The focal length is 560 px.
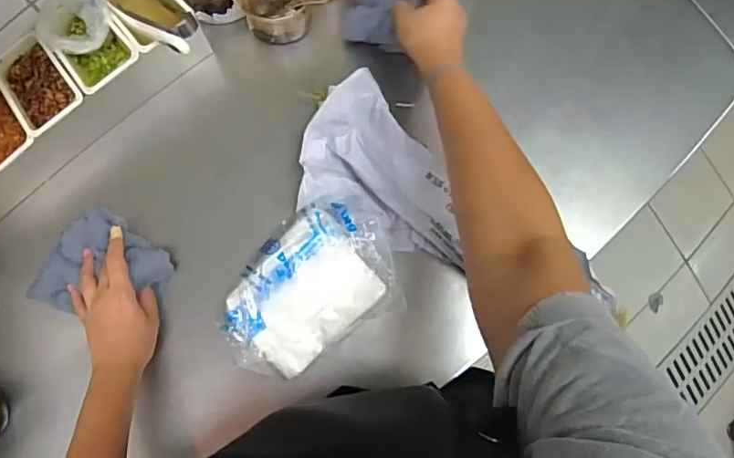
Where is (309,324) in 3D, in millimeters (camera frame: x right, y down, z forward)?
(-55, 93, 540)

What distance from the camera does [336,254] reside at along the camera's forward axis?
54.2 cm

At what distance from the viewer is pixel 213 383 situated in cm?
54.0

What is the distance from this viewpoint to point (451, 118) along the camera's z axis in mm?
464

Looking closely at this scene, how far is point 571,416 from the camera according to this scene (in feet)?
0.793

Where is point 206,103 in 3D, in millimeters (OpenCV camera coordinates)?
(-189, -156, 651)

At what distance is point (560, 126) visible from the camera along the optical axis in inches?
24.51

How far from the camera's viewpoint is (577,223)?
595 millimetres

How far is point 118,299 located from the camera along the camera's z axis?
0.502 m

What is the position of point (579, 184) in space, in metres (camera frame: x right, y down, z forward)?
(0.244, -0.054, 0.607)

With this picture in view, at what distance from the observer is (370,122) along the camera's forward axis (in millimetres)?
559

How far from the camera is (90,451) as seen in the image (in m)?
0.404
